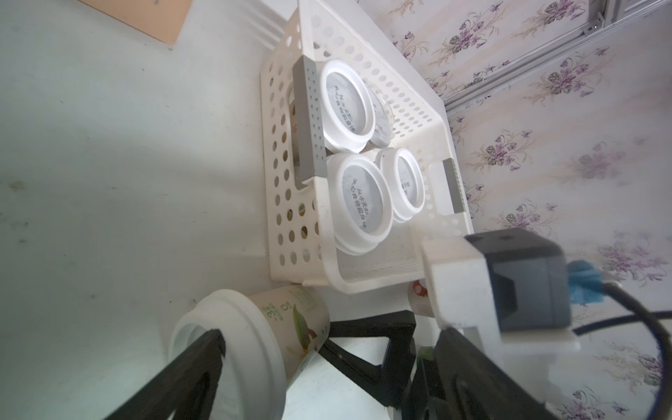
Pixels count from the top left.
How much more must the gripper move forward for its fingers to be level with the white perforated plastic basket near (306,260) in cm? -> Estimated 6 centimetres.
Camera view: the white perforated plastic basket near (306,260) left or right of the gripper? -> Left, judging by the image.
